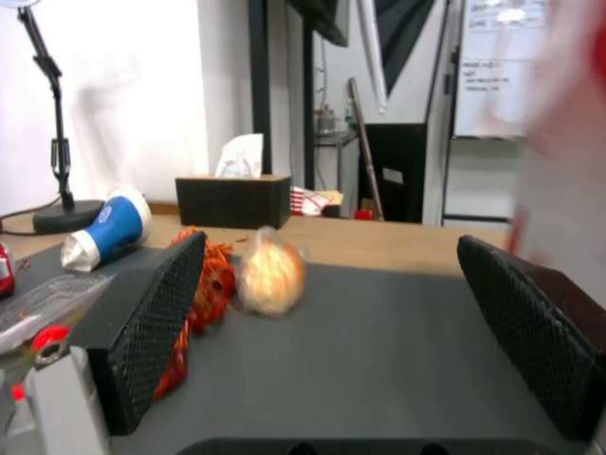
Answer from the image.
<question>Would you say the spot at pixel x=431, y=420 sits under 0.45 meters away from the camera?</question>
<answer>yes</answer>
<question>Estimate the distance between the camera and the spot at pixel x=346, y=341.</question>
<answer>roughly 0.312 meters</answer>
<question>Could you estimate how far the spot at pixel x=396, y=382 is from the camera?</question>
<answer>roughly 0.262 meters</answer>
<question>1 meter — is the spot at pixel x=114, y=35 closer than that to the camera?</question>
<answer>yes</answer>
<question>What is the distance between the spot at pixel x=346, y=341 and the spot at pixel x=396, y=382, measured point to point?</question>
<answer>roughly 0.063 meters</answer>
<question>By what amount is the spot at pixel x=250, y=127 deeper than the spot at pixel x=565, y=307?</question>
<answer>roughly 0.893 meters</answer>
